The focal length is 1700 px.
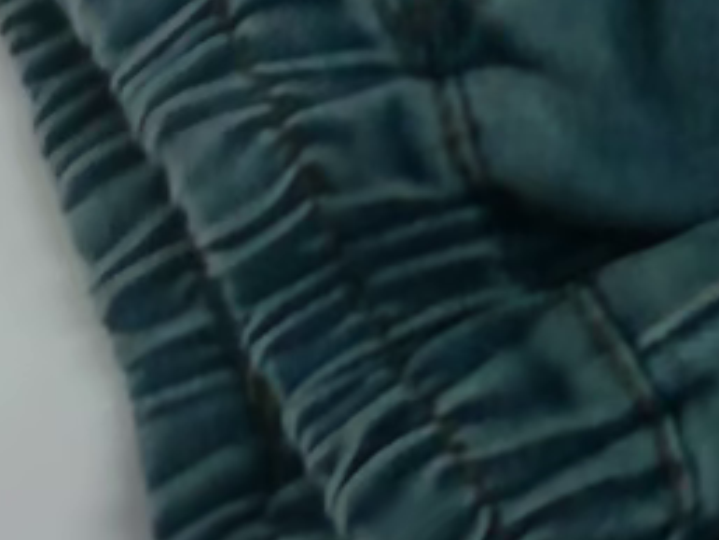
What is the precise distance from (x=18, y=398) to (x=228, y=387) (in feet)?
0.102

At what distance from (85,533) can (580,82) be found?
90 mm

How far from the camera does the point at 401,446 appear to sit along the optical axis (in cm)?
21.1

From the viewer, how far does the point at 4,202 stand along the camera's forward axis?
24.1 cm

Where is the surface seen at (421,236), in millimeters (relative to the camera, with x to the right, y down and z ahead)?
(8, -4, 219)

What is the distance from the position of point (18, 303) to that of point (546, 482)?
7.9cm

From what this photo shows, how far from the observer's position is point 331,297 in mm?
217

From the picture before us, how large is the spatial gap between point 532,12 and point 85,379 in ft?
0.260

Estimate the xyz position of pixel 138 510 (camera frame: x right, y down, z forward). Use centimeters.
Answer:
(-3.0, 3.2, 22.9)

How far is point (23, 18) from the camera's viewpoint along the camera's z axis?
0.796 feet

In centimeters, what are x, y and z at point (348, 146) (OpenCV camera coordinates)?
(-0.1, -1.6, 22.2)

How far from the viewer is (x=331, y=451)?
21.1cm

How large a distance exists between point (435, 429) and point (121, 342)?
0.047 meters

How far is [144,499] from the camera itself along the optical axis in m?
0.229

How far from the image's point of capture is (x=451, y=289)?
217mm

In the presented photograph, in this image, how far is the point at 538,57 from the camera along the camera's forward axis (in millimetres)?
230

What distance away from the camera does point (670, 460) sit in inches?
8.35
